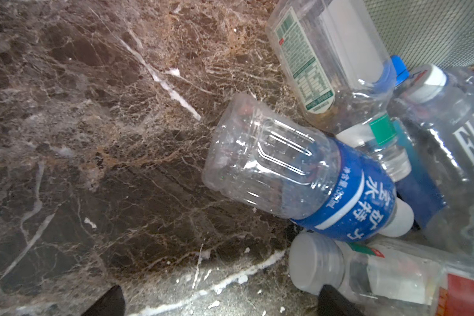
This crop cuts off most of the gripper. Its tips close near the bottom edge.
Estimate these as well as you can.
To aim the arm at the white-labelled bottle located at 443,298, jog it 5.8 inches right and 1.7 inches down.
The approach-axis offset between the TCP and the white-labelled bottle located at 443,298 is 1.1 inches.
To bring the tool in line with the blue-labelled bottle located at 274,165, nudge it right.
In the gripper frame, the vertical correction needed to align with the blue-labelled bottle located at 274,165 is 1.5 inches up.
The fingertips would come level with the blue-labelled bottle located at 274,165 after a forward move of 2.0 inches.
